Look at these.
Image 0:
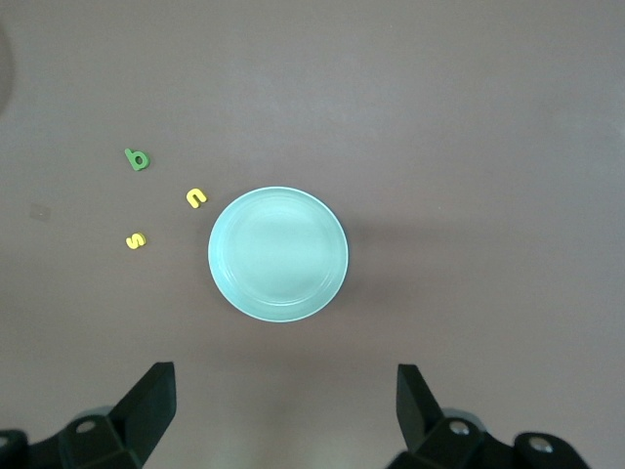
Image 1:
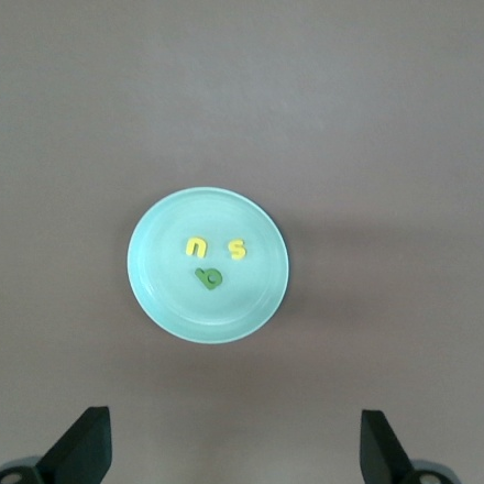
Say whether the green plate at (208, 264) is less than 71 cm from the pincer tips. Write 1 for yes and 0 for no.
1

